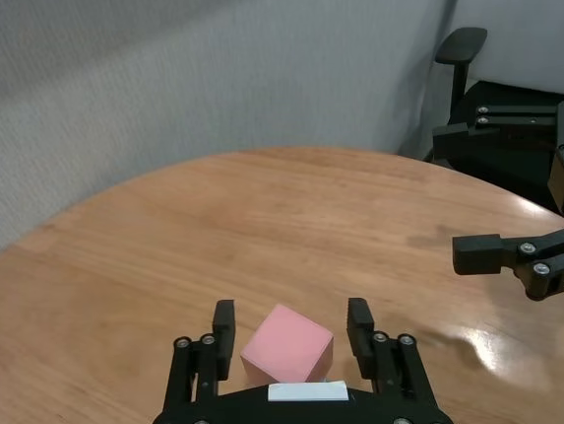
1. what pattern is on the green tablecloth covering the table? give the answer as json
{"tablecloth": false, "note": "there's no green tablecloth, the table is bare wood"}
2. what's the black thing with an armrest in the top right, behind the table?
an office chair
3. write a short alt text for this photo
a black robot gripper reaches toward a small block on a round wooden table, with another gripper off to the right.
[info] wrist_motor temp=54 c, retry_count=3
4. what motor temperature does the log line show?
the log line shows a wrist motor temperature of 54 c.
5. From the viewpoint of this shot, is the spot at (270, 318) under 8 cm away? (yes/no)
no
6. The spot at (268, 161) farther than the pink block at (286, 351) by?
25.3 cm
